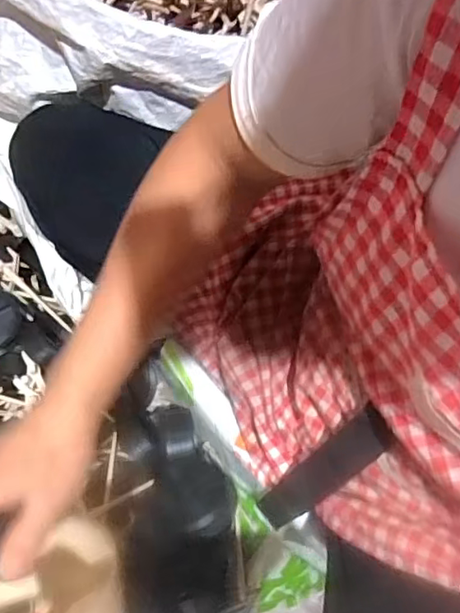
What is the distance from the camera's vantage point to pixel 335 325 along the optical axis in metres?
0.414

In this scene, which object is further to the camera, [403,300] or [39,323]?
[39,323]

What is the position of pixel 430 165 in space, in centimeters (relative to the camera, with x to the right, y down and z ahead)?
(8.0, -5.6, 23.5)

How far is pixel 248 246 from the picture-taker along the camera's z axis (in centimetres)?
49.4

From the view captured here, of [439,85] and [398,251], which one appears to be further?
[398,251]

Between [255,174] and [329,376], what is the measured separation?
158 mm

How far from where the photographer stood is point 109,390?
363 mm

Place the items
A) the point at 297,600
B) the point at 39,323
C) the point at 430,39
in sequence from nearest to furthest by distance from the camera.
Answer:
the point at 430,39, the point at 297,600, the point at 39,323

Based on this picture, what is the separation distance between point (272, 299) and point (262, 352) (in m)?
0.046

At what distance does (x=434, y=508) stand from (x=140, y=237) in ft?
0.868

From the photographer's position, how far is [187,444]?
0.566 metres

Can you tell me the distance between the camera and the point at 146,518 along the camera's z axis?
53.8 cm

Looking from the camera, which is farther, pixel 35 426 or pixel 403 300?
pixel 35 426

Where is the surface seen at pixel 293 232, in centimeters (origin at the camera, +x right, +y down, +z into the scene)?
(5.3, -6.2, 48.8)

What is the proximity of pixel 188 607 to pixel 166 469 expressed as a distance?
0.443 ft

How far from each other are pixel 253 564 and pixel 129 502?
0.158m

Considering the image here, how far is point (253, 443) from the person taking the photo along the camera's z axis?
49.5 cm

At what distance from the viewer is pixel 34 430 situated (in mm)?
349

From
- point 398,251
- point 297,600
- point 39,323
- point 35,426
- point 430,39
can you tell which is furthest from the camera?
point 39,323

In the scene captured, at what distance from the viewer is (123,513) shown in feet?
1.743

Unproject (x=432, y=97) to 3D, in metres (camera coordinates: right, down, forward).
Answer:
(0.076, -0.078, 0.221)

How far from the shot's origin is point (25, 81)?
1.798 ft

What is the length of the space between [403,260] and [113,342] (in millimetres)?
187
